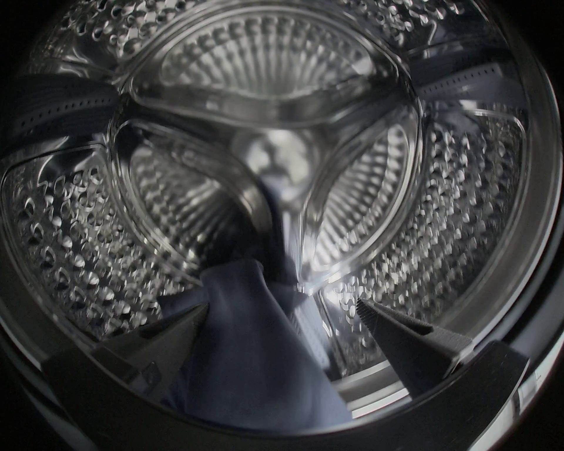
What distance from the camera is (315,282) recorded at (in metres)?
0.28

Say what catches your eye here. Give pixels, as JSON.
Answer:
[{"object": "drum", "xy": [471, 205]}]

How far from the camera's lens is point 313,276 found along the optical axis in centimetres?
27.4
